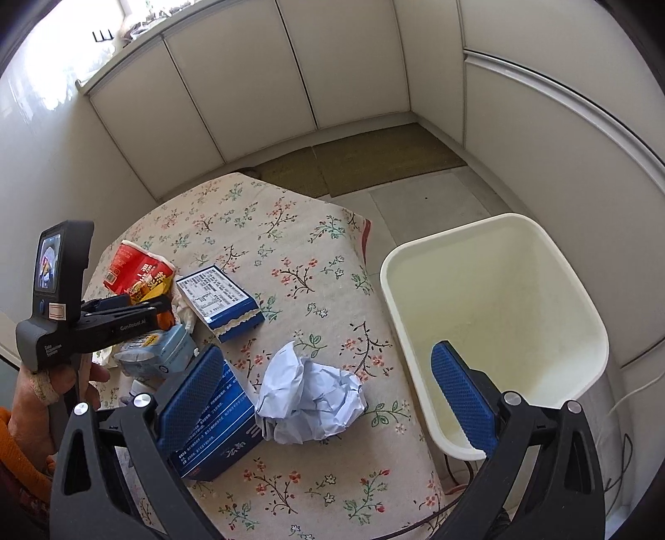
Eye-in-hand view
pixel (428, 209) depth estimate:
64.7 centimeters
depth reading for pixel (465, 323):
39.2 centimeters
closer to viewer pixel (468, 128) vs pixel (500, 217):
Pixel (500, 217)
